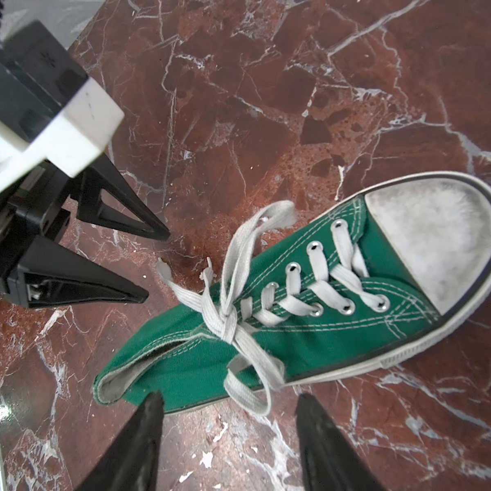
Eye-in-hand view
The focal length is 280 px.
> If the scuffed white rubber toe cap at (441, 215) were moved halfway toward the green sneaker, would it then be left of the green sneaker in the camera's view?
No
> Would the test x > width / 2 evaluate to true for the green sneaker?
Yes
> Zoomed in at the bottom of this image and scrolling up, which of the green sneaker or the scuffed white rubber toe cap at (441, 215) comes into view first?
The green sneaker
